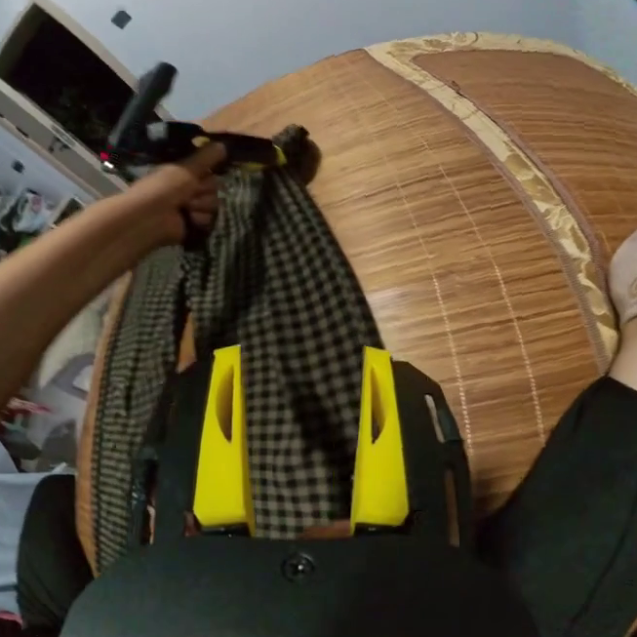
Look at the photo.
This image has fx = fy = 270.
farther object (the point at (112, 469) | the point at (417, 298)):
point at (112, 469)
real distance the point at (113, 507) to the point at (478, 287) (cm):
59
the point at (478, 287) or the point at (154, 305) in front:
point at (478, 287)
